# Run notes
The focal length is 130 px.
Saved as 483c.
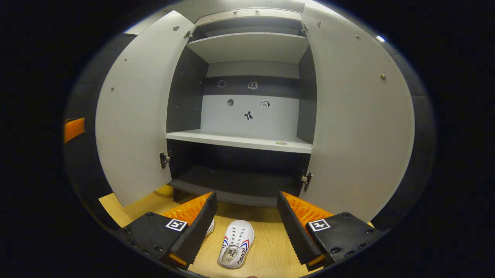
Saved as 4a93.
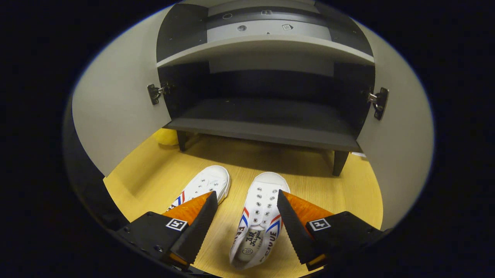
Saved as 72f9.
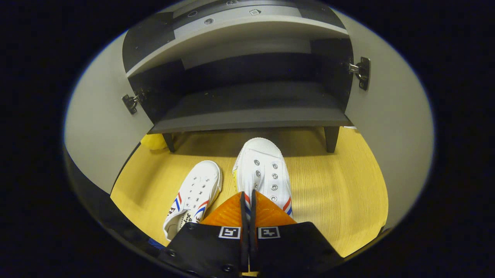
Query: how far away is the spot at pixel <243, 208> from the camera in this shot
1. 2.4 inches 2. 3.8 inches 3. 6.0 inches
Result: 2
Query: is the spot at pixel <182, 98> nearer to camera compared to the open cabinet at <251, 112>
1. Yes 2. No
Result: 2
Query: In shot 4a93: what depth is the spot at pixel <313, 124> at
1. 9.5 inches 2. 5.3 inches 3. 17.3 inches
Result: 1
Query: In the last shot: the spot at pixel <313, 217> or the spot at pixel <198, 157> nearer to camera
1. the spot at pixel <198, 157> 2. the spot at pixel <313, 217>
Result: 2
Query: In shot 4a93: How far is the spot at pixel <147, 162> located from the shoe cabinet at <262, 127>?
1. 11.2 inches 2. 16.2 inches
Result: 2
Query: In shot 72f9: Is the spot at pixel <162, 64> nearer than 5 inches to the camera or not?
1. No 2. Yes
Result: 1
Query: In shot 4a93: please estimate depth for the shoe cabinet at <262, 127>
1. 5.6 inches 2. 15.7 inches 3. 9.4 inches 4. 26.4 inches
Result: 3
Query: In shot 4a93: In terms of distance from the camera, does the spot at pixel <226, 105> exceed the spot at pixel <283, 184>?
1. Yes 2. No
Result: 1
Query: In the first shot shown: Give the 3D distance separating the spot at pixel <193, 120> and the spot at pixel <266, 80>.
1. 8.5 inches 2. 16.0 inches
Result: 2
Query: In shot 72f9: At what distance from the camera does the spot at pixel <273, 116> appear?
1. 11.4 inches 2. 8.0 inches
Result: 2
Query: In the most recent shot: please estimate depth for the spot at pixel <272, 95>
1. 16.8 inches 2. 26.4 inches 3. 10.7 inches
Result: 3
